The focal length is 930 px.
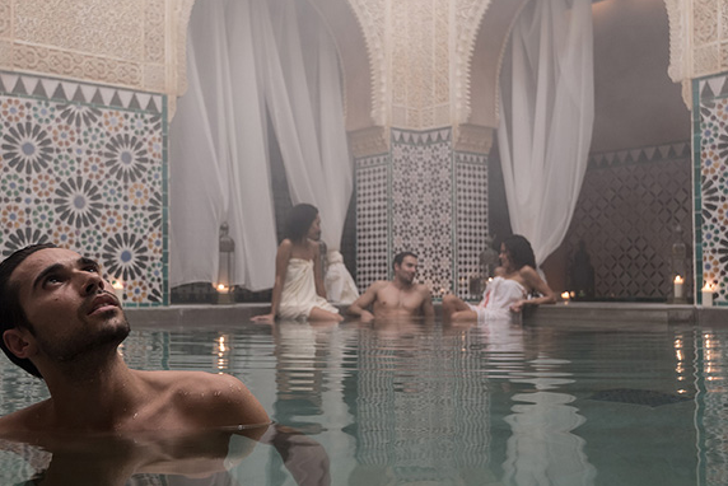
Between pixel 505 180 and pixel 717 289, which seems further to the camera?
pixel 505 180

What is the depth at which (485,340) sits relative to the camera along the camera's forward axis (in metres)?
3.66

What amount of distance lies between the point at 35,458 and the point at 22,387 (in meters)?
0.92

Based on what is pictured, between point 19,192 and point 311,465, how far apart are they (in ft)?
14.2

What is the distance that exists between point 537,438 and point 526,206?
521cm

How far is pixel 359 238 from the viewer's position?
276 inches

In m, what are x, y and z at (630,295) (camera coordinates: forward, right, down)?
(7.98, 2.24, 0.45)

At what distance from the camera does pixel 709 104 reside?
5376mm

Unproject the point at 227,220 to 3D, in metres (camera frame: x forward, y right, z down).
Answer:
(6.46, -0.95, -0.16)

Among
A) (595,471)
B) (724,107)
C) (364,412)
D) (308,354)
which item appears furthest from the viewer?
(724,107)

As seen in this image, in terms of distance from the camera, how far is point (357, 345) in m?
3.38

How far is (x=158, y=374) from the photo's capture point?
1.41 metres

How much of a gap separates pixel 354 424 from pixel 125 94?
4.40m

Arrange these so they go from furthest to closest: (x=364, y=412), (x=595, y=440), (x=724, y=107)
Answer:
(x=724, y=107) > (x=364, y=412) > (x=595, y=440)

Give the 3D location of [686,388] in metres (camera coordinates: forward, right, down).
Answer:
(1.95, 0.66, 0.30)

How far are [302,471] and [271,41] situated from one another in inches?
226

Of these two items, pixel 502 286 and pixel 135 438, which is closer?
pixel 135 438

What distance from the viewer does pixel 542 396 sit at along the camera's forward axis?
183 centimetres

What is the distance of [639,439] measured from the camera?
1.32 m

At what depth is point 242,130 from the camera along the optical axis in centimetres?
639

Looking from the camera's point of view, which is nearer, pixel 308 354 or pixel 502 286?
pixel 308 354

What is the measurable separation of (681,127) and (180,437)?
23.1ft

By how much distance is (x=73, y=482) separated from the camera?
3.37 ft
